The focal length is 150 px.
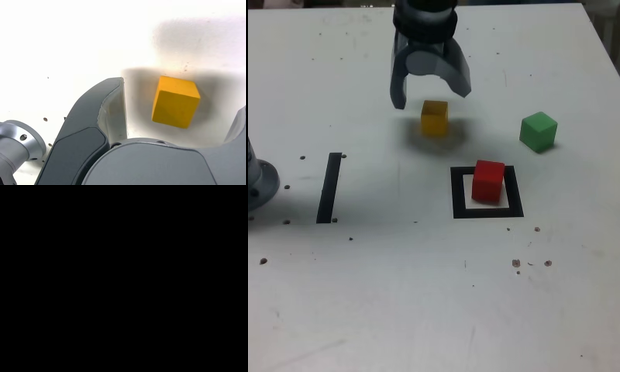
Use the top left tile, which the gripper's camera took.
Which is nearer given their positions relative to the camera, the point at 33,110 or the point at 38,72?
the point at 38,72

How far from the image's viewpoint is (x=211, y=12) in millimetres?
141

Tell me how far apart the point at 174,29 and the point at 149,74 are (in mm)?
56

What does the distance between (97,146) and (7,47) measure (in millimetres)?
231

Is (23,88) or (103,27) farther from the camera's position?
(23,88)

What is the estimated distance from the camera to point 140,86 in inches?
7.71

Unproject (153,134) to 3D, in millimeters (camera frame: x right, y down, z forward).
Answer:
(49, 62, 228)

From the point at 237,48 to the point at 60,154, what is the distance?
7.14 inches

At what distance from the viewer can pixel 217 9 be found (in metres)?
0.139

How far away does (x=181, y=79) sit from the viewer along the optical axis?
0.178 meters

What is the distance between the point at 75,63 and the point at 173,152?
0.177 metres

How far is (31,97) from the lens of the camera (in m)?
0.252

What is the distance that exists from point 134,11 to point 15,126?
28.9 cm

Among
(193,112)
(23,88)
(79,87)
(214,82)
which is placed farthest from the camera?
(23,88)

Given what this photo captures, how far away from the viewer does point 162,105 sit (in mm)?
156

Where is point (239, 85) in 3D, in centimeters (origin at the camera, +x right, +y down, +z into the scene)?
(13.2, -0.9, 16.6)

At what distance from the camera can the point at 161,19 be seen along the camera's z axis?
6.04 inches

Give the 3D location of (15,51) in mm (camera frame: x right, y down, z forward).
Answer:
(-155, -60, 215)

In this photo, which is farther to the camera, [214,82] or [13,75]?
[13,75]

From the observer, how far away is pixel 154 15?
15.4 cm

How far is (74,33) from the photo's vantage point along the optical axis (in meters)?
0.182

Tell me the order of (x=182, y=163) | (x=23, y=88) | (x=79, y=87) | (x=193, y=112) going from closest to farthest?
1. (x=182, y=163)
2. (x=193, y=112)
3. (x=79, y=87)
4. (x=23, y=88)

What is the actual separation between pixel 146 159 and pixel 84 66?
0.549 feet
